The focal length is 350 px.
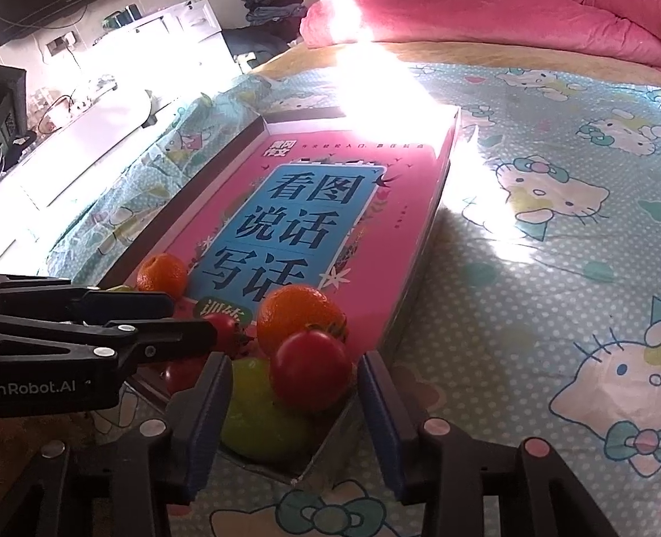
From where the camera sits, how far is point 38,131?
35.64 inches

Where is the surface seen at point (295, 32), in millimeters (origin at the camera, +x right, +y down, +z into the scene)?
(-169, -1375, 1689)

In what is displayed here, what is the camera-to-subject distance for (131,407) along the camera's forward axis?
0.637 feet

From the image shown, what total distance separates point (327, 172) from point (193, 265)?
14.0 cm

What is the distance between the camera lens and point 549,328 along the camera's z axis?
0.517 feet

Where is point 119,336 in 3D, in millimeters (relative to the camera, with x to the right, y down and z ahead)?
(-75, 24, 106)

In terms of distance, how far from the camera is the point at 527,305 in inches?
6.68

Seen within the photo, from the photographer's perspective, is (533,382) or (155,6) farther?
(155,6)

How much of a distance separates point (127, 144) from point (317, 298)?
120.1 centimetres

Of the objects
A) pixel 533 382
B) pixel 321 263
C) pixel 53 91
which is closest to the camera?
pixel 533 382

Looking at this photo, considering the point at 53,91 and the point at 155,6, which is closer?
the point at 53,91

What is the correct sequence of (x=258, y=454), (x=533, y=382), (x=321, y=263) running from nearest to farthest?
1. (x=258, y=454)
2. (x=533, y=382)
3. (x=321, y=263)

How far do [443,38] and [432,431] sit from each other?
74.2cm

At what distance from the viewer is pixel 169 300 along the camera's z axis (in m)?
0.185

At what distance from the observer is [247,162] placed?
35.2 centimetres

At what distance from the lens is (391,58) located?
51.6 cm

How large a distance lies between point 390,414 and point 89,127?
4.320 ft

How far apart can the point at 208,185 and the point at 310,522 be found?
0.977 ft

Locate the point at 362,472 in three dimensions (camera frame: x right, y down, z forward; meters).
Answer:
(0.017, 0.092, 0.139)

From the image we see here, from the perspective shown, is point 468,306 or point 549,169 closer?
point 468,306

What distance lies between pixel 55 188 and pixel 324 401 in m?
1.228

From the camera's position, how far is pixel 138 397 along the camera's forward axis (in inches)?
7.79

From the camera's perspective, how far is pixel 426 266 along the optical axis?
19.9 cm
